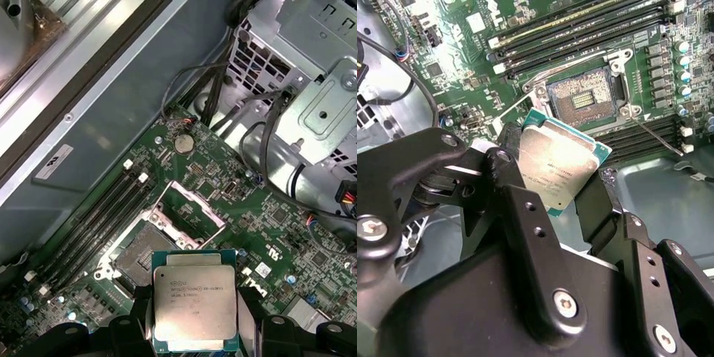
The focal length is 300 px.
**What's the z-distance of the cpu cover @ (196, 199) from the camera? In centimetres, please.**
Looks like 30 cm.

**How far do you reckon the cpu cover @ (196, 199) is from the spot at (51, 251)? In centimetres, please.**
Close to 16 cm.

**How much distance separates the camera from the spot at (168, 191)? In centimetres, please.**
31 cm from the camera.

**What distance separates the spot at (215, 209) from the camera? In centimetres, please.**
30 cm or so.

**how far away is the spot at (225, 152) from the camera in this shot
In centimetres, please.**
31 cm.

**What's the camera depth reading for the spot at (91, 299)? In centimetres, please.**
I'd say 29 cm.

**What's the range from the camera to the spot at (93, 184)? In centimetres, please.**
That's 30 cm.

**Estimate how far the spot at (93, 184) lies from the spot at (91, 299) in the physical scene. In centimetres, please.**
Somewhere around 12 cm.

